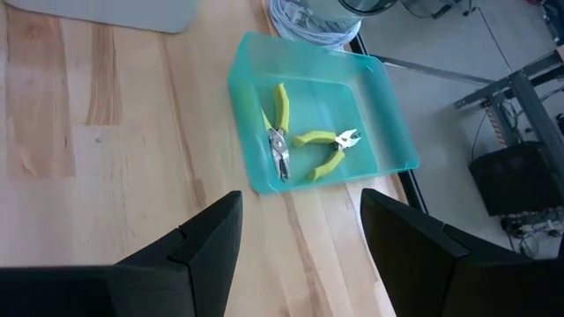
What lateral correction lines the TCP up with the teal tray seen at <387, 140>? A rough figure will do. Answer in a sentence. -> The side offset from the fingertips to the teal tray works out to 160 mm right.
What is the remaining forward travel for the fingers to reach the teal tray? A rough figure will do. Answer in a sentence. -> Along where the gripper points, the separation between its tips and the teal tray is 346 mm.
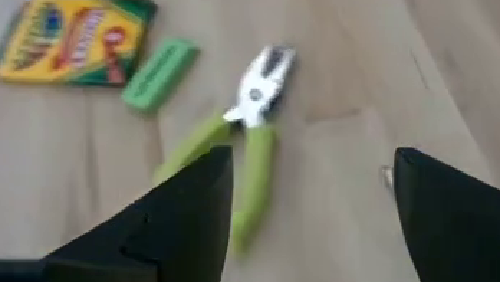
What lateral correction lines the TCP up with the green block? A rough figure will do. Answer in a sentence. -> The side offset from the fingertips to the green block works out to 83 mm left.
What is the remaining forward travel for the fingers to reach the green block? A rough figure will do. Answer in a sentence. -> Along where the gripper points, the separation between its tips and the green block is 188 mm.
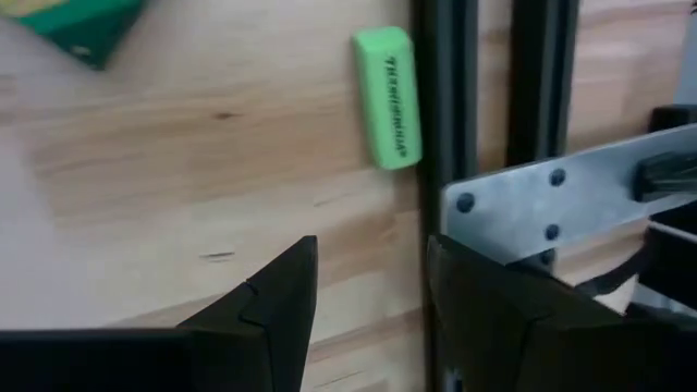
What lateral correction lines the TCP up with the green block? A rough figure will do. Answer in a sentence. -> The side offset from the fingertips to the green block works out to 7 mm right.
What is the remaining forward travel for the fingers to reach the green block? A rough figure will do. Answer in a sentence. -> Along where the gripper points, the separation between its tips and the green block is 59 mm.
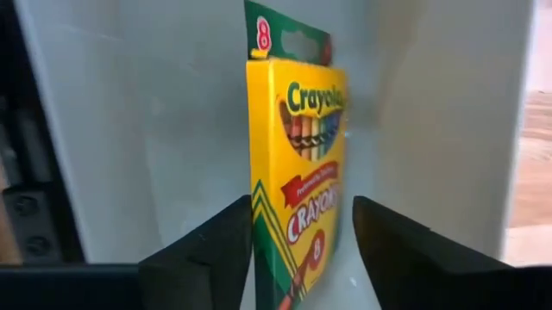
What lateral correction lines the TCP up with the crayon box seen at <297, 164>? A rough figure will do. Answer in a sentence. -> The side offset from the fingertips to the crayon box seen at <297, 164> works out to 4 mm left.
